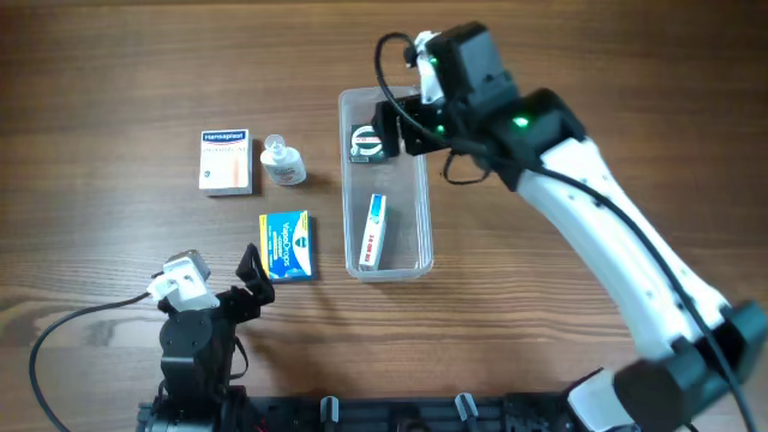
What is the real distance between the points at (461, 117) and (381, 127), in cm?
11.3
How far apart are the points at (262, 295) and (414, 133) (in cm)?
30.3
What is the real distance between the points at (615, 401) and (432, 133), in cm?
34.0
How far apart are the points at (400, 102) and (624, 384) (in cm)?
36.5
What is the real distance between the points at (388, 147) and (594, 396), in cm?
36.5
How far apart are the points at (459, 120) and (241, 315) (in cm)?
39.0
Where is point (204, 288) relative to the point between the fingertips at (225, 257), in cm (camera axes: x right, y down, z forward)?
-0.5, 3.5, -7.4
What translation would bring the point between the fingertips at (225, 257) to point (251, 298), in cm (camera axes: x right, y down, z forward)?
5.1, 5.1, -5.2
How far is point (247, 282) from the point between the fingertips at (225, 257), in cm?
9.0
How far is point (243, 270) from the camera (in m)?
0.709
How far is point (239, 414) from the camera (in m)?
0.695
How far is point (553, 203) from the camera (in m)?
0.464
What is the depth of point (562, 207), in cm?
45.6
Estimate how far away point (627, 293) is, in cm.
43.0
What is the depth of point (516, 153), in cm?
46.3
